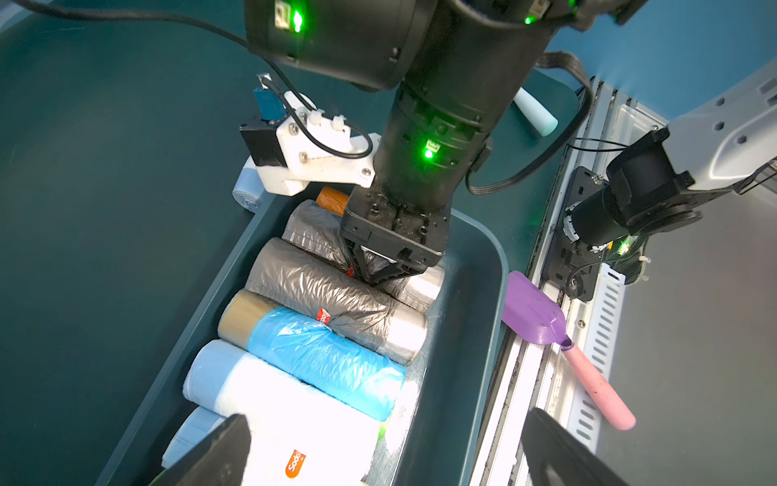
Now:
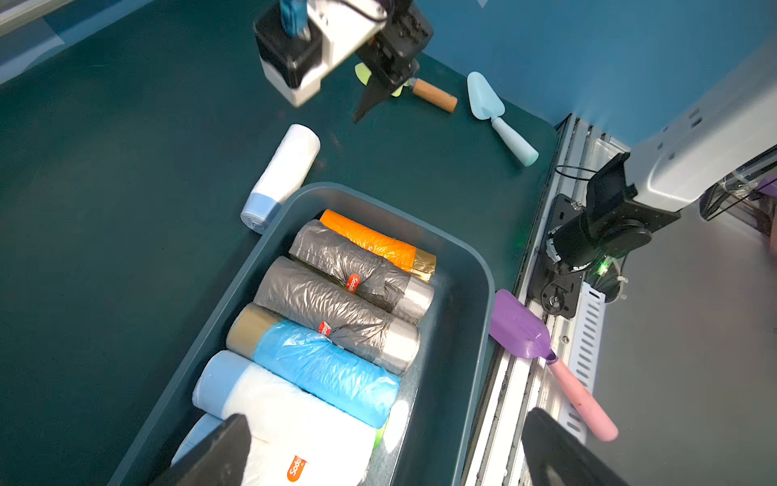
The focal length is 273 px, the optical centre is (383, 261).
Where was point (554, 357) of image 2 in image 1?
[569, 343]
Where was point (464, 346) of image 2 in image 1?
[474, 332]
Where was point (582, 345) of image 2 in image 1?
[599, 330]
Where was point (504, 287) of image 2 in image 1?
[516, 269]
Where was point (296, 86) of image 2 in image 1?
moved
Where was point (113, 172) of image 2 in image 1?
[95, 147]
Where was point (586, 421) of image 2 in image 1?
[602, 409]
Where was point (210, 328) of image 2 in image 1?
[200, 315]
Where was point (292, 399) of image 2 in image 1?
[289, 390]
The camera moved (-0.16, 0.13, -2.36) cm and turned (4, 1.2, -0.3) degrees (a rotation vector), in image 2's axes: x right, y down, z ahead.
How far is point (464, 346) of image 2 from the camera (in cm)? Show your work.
Match in image 1: (474, 332)
Lens distortion: small
Without the rotation = (474, 332) rotated by (-4, -1.2, 0.3) degrees = (469, 353)
Disparity in y = 353 - 346 = 7 px, too small to triangulate
Depth by eye ≈ 30.7 cm
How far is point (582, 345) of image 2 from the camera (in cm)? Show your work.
Match in image 1: (599, 330)
Lens distortion: small
Without the rotation = (599, 330) rotated by (-4, -1.2, 0.3) degrees = (594, 350)
Disparity in x = 594 - 582 = 12 px
Pixels from centre = 594 - 383 = 211 px
Depth = (focal length * move right - pixels from centre * move ahead) / disparity = (273 * (-0.16) - 211 * (-2.36)) / 12 = (-43.68 - (-497.96)) / 12 = 454.28 / 12 = 37.9 cm
